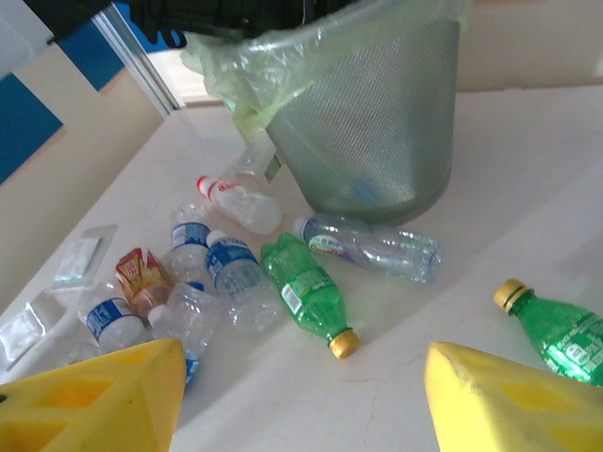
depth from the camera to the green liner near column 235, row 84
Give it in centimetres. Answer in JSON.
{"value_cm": 32.7}
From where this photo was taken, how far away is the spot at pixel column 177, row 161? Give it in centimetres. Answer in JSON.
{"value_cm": 76.1}
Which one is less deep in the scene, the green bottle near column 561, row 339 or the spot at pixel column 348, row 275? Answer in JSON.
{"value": "green bottle near column 561, row 339"}
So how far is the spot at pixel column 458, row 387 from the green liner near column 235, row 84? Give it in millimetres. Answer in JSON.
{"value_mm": 311}
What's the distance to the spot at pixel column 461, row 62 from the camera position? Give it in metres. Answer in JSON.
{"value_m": 0.590}
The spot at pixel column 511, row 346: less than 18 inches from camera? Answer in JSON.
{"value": true}
